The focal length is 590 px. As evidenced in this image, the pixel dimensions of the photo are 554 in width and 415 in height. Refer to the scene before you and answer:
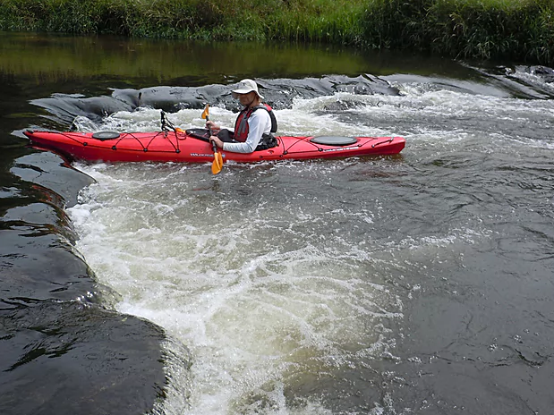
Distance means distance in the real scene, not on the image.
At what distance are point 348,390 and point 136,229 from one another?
6.50 ft

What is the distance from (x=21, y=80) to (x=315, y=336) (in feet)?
19.9

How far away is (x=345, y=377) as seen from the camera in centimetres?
259

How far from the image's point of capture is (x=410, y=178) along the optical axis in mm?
4945

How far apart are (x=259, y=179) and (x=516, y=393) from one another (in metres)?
2.89

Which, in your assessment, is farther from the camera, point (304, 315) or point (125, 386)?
point (304, 315)

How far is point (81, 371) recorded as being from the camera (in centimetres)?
240

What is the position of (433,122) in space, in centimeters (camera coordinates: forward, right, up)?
(665, 179, 98)

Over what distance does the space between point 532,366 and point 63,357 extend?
6.78 ft

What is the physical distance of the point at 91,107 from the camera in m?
6.56

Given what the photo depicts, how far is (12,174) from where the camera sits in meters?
4.32

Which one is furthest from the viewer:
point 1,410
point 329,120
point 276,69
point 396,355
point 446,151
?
point 276,69

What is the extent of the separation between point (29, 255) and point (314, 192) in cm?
223

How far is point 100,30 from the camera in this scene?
1195 centimetres

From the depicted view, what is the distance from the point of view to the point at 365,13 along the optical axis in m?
10.7

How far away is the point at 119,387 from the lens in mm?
2330

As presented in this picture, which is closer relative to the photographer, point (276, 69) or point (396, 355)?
point (396, 355)

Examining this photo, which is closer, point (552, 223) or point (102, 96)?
point (552, 223)

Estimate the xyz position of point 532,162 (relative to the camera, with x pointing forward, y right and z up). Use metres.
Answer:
(5.28, 2.33, 0.41)

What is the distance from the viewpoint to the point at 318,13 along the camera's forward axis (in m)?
11.6

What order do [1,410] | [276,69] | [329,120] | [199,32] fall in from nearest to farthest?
[1,410] < [329,120] < [276,69] < [199,32]

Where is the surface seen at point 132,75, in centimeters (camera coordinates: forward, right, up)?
(818, -203, 185)

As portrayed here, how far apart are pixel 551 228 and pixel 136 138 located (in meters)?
3.42
